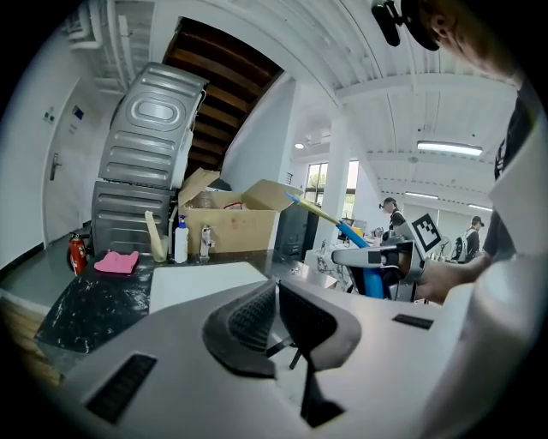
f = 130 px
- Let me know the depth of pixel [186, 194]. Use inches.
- 24.8 inches
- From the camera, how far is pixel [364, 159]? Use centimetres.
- 243.1 centimetres
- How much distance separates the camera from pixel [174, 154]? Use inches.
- 24.3 inches
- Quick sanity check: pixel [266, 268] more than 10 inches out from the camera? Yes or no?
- yes
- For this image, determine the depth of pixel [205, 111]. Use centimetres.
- 127.9 centimetres
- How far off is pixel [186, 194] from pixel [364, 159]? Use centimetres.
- 332.5 centimetres
